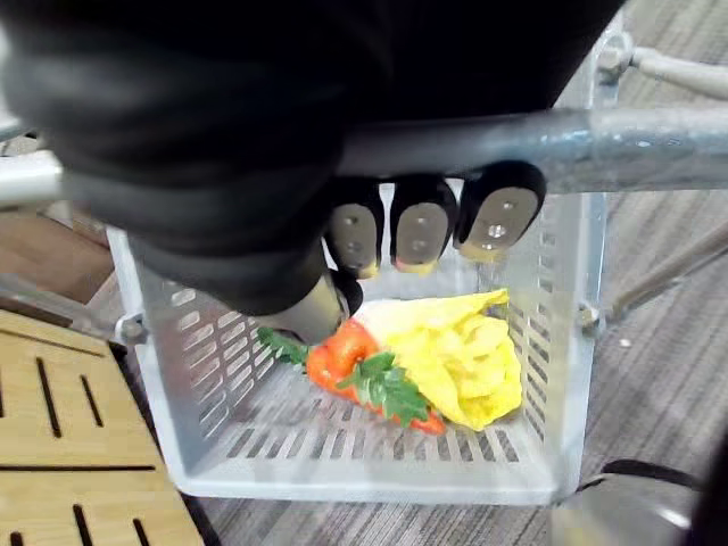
(1) Is the basket at (206, 377) out past 50 centimetres from the camera? Write 1 for yes and 0 for no.
Solution: 0
(2) Please tell me the depth of the spot at (502, 151) as seen from the camera.
Solution: 7.8 centimetres
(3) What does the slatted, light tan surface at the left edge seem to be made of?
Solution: Wood
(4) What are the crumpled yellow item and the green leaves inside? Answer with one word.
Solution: Basket
(5) Depth reading at the spot at (531, 337)?
Solution: 26.3 centimetres
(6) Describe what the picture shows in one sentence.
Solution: A black robotic hand with metallic fingertip pads is held above a pale slotted container holding a red-orange item, green leaves and a crumpled yellow item, with a grey striped floor around it.
(7) How far is the spot at (456, 143) from me, looking through this camera?
Solution: 7.8 centimetres
